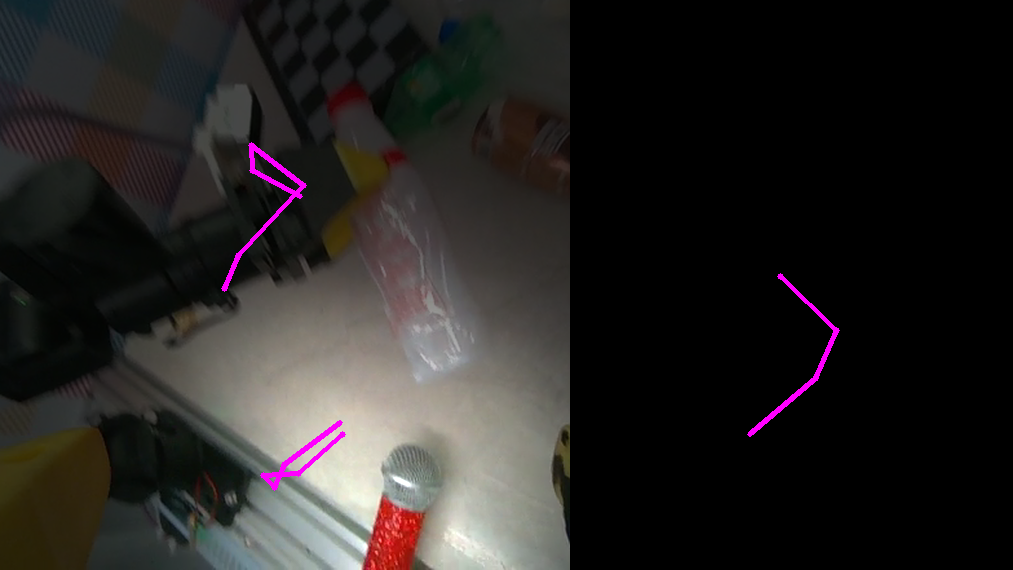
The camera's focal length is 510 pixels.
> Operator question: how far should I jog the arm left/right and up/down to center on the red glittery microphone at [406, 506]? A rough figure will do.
right 67 millimetres / down 288 millimetres
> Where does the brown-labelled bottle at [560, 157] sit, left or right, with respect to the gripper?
right
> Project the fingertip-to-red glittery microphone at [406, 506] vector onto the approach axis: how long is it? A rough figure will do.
214 millimetres
